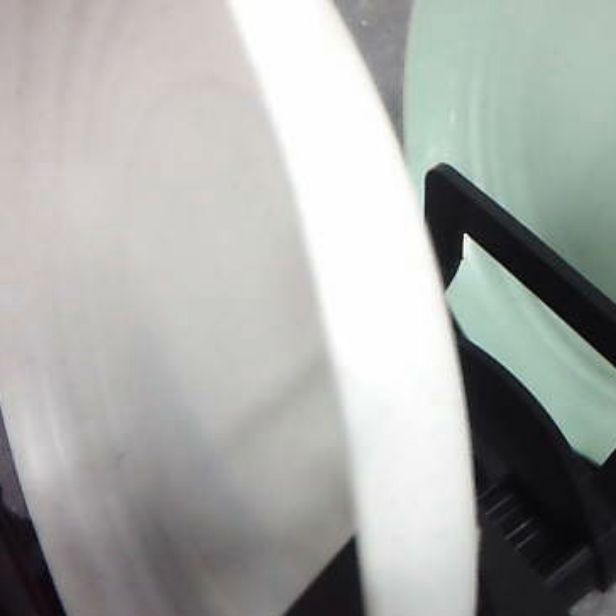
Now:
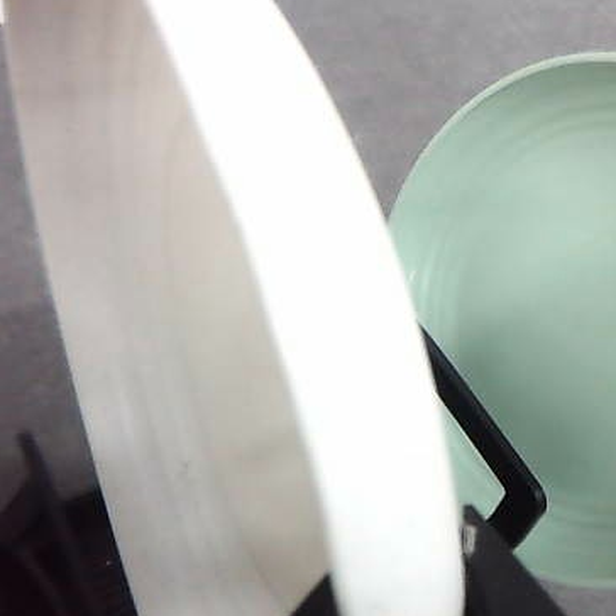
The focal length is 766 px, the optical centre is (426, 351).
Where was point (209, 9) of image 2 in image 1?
out of view
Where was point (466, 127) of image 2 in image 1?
out of view
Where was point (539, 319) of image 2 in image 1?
out of view
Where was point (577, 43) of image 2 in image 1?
out of view
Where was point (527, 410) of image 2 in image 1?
out of view
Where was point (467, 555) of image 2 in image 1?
on the gripper
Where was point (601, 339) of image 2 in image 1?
out of view
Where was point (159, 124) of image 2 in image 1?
out of view
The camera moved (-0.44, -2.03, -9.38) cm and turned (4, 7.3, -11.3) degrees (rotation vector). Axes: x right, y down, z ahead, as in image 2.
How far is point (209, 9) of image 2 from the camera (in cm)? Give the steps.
In image 1: out of view, so can't triangulate
Estimated depth ≈ 7.1 cm
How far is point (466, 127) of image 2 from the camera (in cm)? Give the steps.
In image 1: out of view, so can't triangulate
Estimated depth ≈ 32.8 cm
